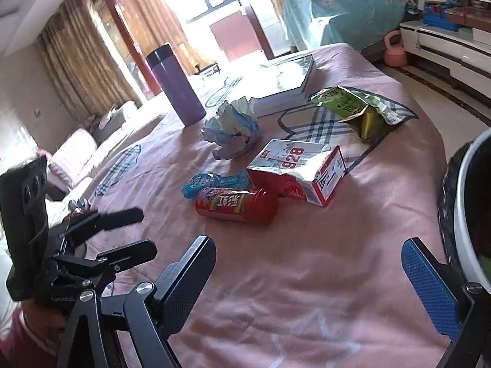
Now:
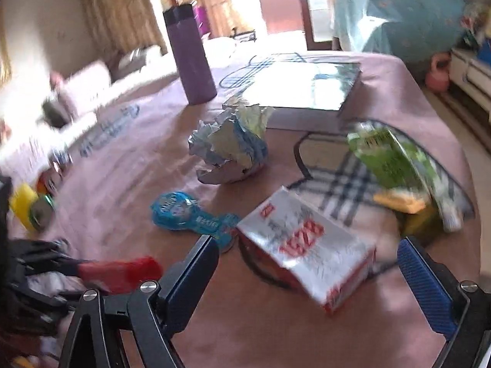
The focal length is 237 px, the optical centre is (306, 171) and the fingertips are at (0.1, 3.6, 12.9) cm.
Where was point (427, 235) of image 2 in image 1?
[381, 135]
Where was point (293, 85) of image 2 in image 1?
[263, 84]
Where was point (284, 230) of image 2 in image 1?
[279, 159]
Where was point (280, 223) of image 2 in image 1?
[275, 157]
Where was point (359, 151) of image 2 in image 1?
[320, 103]
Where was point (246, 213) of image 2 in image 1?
[252, 160]
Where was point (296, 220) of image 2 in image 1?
[285, 152]
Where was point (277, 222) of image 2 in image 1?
[273, 157]
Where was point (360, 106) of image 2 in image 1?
[319, 83]
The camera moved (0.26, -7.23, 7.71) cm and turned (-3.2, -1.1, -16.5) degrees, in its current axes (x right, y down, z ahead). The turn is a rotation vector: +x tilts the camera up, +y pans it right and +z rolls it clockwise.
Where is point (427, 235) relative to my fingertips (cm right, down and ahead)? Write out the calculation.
Match in image 1: (381, 135)
Lens distortion: too large to triangulate
Depth by eye ≈ 15.0 cm
Right of the camera ≈ 8.7 cm
Down from the camera ≈ 4.6 cm
From the fingertips = (right, down, depth) - fingertips = (8.7, 4.6, 15.0) - (0.1, 3.6, 12.9) = (8.6, 1.0, 2.1) cm
Between the fingers? no
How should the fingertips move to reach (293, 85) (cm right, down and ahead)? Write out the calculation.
Match in image 1: (263, 84)
Lens distortion: too large to triangulate
Depth by eye ≈ 31.4 cm
Right of the camera ≈ -1.9 cm
Down from the camera ≈ -12.0 cm
From the fingertips = (right, down, depth) - fingertips = (-1.9, -12.0, 31.4) - (0.1, 3.6, 12.9) = (-2.0, -15.6, 18.5) cm
Between the fingers? no
